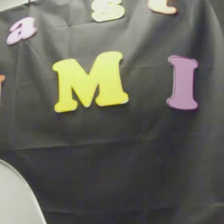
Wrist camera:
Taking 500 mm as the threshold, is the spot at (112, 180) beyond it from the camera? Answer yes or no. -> Yes.
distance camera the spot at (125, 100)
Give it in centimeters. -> Around 109.4 cm.
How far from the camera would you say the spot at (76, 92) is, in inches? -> Around 45.6 in.
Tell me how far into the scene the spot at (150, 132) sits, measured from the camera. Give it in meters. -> Around 1.053 m.
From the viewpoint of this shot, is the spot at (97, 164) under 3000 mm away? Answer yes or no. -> Yes.
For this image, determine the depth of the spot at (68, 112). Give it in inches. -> Around 45.4 in.
